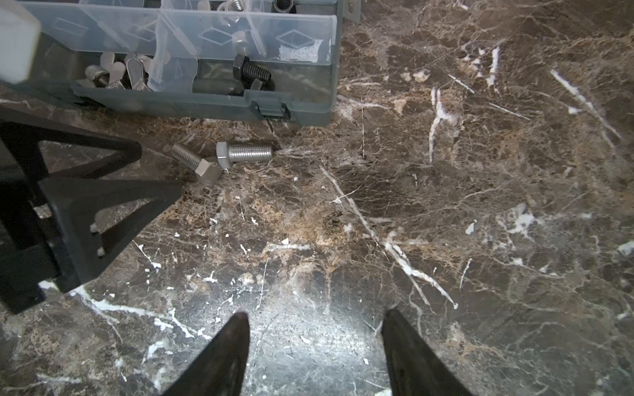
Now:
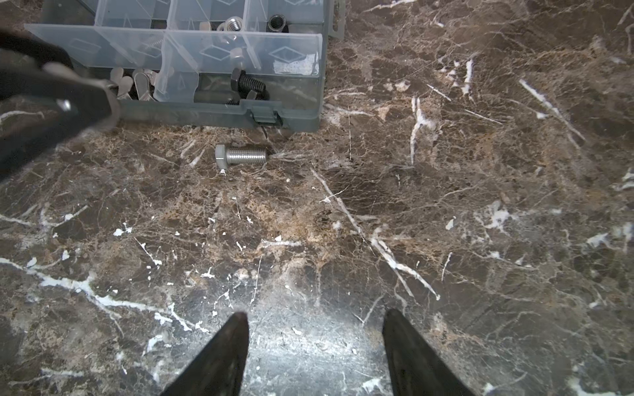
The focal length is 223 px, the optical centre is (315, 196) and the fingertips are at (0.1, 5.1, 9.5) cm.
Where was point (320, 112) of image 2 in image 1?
[332, 105]
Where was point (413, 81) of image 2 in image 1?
[433, 70]
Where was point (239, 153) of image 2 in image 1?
[242, 151]
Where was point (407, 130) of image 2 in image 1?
[426, 125]
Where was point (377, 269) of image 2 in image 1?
[391, 275]
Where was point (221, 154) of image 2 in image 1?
[223, 153]
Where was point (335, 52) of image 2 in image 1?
[348, 37]
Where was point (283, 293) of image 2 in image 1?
[290, 300]
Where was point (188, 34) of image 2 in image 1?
[185, 15]
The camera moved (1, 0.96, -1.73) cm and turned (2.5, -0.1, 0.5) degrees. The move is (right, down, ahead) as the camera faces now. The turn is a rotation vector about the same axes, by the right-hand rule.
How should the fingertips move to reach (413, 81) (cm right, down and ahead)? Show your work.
In image 1: (433, 70)
Lens distortion: small
Without the rotation = (433, 70) rotated by (-2.5, 0.1, -0.5) degrees = (430, 81)
Disparity in x = 430 - 413 = 17 px
Pixels from centre = 430 - 315 = 115 px
Depth = (focal length * move right - pixels from centre * move ahead) / disparity = (223 * 1 - 115 * (-1.73)) / 17 = (223 - (-198.95)) / 17 = 421.95 / 17 = 24.8 cm
Right of the camera ~ 10.8 cm
Down from the camera ~ -12.0 cm
From the fingertips = (right, down, depth) - fingertips = (10.8, -12.0, 24.8) - (0.1, 5.1, 9.5) = (10.7, -17.1, 15.3) cm
Would the fingertips close on that exact spot? no
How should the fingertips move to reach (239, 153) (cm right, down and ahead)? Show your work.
In image 1: (242, 151)
Lens distortion: small
Without the rotation = (242, 151) rotated by (-2.5, 0.1, -0.5) degrees = (243, 162)
Disparity in y = 162 - 153 = 9 px, too small to triangulate
Depth ~ 22.9 cm
Right of the camera ~ -7.9 cm
Down from the camera ~ -4.1 cm
From the fingertips = (right, down, depth) - fingertips = (-7.9, -4.1, 22.9) - (0.1, 5.1, 9.5) = (-8.0, -9.2, 13.4) cm
Would the fingertips close on that exact spot? no
